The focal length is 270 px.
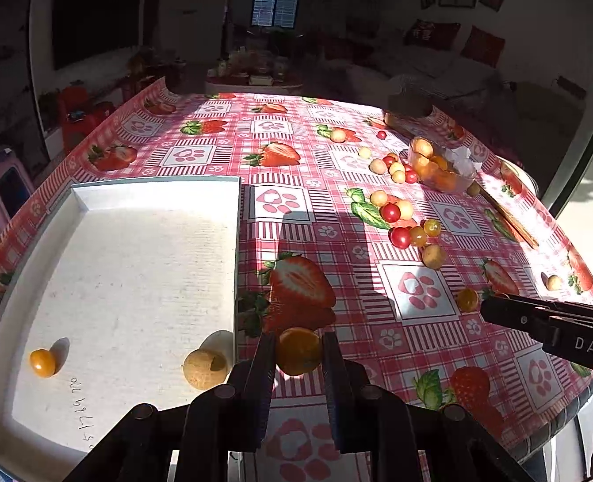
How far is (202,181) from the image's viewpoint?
0.258m

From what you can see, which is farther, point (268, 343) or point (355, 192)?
point (355, 192)

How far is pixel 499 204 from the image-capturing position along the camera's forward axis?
1.301ft

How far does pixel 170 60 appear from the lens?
113.99 inches

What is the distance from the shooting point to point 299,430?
0.448 feet

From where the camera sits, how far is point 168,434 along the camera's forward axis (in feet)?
0.192

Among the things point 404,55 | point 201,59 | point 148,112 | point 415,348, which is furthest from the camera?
point 201,59

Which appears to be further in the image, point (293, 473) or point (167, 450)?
point (293, 473)

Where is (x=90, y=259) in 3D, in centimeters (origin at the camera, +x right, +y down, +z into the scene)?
(-19.1, 1.2, 20.0)

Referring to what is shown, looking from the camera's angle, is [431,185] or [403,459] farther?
[431,185]

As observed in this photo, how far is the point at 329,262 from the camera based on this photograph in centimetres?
24.3

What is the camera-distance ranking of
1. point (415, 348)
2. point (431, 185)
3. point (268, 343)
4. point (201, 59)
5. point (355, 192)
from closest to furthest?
point (268, 343) < point (415, 348) < point (355, 192) < point (431, 185) < point (201, 59)

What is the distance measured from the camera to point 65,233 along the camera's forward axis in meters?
0.215

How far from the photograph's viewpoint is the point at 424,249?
25.3cm

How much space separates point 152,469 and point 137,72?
366.7 cm

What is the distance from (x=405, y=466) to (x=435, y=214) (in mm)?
344

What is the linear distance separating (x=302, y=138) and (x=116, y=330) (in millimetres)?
397

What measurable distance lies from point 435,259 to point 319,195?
0.151 meters

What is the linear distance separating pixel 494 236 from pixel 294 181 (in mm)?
297

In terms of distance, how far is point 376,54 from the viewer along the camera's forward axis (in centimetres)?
268.0

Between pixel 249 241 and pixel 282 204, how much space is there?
67mm

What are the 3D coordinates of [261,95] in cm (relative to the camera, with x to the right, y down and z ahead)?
(-9.1, -37.9, 63.2)

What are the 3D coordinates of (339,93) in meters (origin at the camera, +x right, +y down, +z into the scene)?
(0.396, -1.394, 2.270)
